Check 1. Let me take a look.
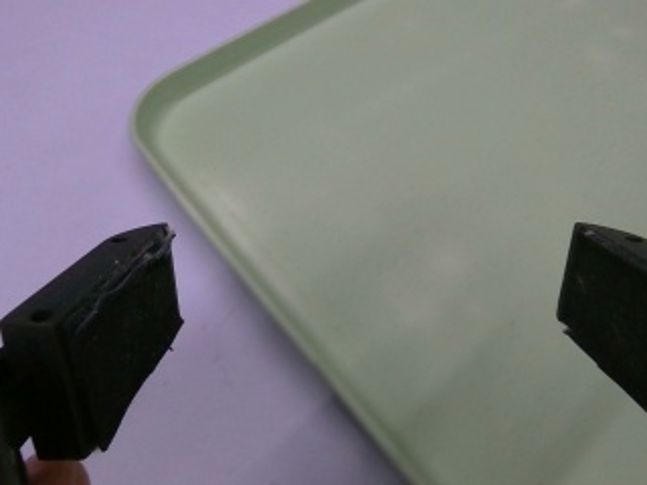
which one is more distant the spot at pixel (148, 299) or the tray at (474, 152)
the tray at (474, 152)
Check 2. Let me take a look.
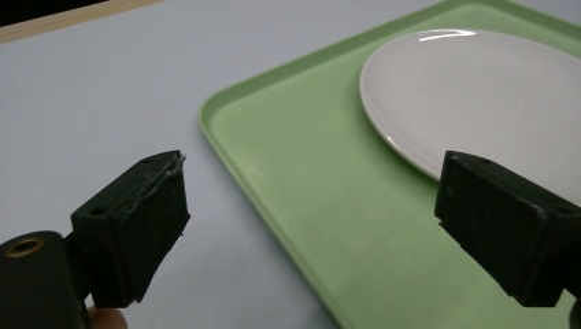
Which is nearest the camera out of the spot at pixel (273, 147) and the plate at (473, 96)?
the spot at pixel (273, 147)
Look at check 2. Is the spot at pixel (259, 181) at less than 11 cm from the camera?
nope
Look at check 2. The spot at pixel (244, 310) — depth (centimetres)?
15.4 cm
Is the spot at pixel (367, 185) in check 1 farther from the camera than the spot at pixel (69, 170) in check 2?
nope
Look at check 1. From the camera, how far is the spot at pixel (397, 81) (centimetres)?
21.0 cm
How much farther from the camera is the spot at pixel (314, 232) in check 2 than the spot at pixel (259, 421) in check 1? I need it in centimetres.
3.9 cm
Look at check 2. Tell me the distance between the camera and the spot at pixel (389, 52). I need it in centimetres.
27.4 cm
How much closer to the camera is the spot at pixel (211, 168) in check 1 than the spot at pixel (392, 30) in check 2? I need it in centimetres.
13.0 cm
